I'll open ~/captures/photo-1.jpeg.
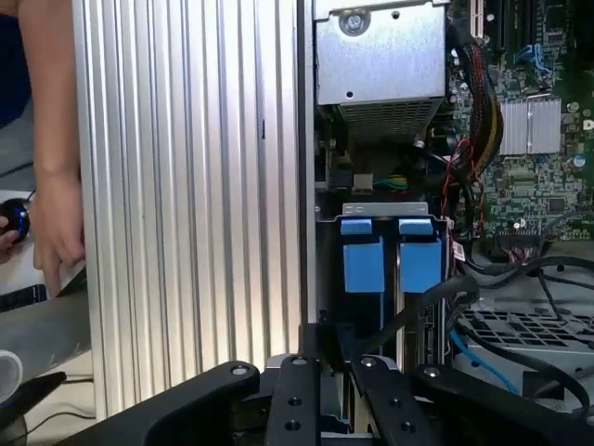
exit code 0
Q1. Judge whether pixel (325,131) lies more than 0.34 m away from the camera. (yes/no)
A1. no

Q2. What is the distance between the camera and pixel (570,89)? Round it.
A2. It's 0.29 m away.

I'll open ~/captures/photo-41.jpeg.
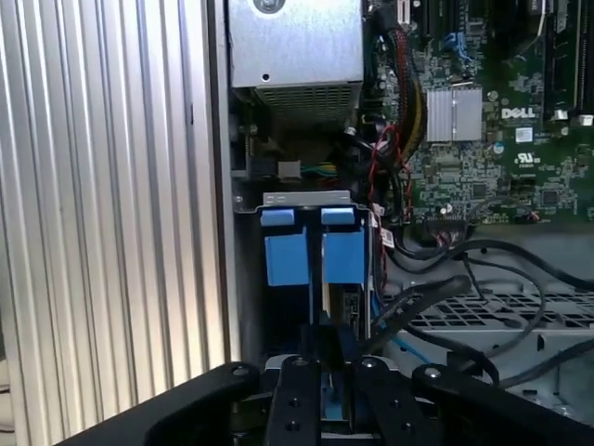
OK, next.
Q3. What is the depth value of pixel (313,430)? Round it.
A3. Somewhere near 0.07 m.

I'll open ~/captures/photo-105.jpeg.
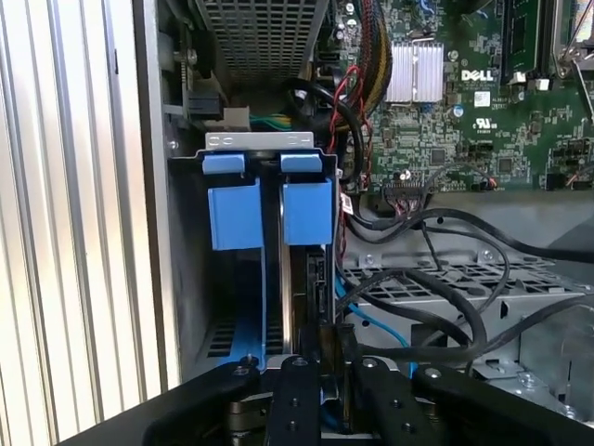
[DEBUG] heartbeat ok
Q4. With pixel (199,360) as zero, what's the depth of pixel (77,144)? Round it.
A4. Looks like 0.09 m.

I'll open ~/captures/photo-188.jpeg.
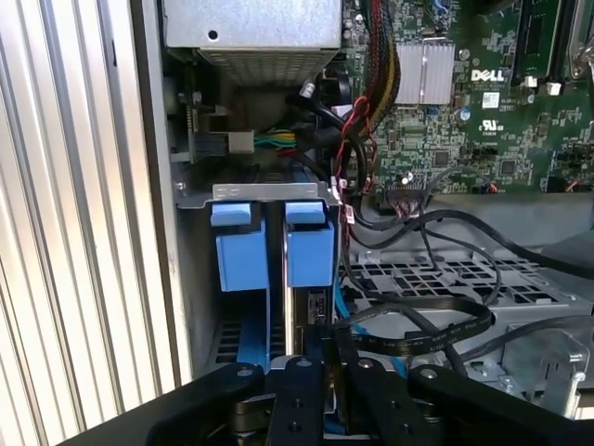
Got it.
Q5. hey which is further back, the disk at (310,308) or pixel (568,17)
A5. That would be pixel (568,17).

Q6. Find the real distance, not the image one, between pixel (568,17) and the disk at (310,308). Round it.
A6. Looks like 0.28 m.

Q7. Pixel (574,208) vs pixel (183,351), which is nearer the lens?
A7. Pixel (183,351) is closer to the camera.

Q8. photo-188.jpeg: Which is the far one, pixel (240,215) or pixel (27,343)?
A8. Pixel (27,343) is further away.

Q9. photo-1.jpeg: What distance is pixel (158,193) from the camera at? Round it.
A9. Close to 0.39 m.

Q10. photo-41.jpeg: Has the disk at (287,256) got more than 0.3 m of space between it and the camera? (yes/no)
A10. no

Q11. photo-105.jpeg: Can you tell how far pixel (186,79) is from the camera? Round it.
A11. Somewhere near 0.16 m.

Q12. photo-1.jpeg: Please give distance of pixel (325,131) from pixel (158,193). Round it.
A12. Looks like 0.25 m.

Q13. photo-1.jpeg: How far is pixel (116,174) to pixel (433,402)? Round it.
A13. They're about 0.39 m apart.

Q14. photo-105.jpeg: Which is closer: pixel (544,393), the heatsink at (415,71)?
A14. Pixel (544,393), I think.

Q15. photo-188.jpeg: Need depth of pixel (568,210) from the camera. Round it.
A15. I'd estimate 0.33 m.

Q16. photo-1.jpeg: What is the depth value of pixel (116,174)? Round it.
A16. About 0.40 m from the camera.

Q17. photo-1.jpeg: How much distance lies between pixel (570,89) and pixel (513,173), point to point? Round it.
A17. It's about 0.08 m.

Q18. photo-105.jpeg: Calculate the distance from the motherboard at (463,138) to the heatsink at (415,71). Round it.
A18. Best guess: 0.07 m.

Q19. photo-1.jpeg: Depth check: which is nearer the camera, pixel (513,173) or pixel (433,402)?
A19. Closer: pixel (433,402)

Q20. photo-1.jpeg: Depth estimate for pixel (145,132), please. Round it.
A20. 0.39 m or so.

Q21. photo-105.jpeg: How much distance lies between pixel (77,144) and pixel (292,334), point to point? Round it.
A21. Looks like 0.24 m.

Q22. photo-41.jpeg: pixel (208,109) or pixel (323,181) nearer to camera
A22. Pixel (323,181) is nearer.

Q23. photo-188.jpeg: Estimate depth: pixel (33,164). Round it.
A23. Roughly 0.29 m.

